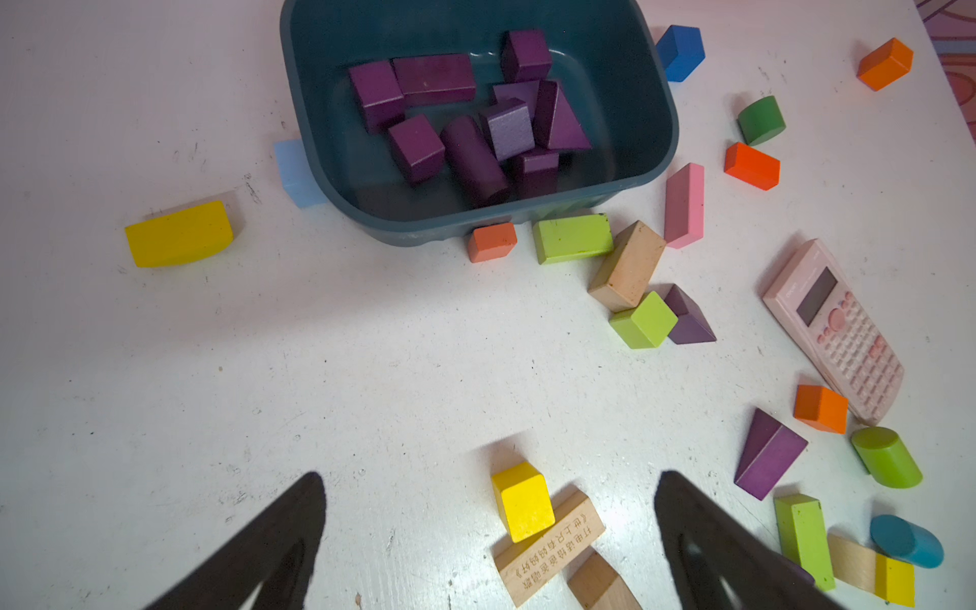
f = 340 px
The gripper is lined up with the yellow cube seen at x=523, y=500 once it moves 2.1 centimetres to the right and 10.9 centimetres down.
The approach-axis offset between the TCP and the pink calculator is 20.5 centimetres.
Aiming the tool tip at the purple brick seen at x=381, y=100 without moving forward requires 7.2 centimetres to the left and 9.7 centimetres up.
